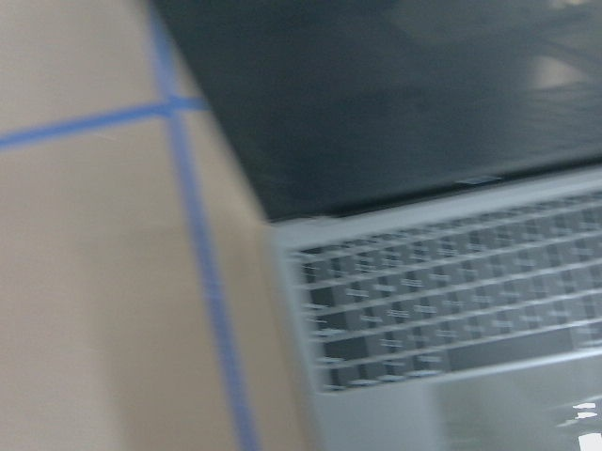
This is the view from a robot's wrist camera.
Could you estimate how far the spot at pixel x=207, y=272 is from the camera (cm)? around 32.5cm
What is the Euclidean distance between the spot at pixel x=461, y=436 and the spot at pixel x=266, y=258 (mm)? around 184mm
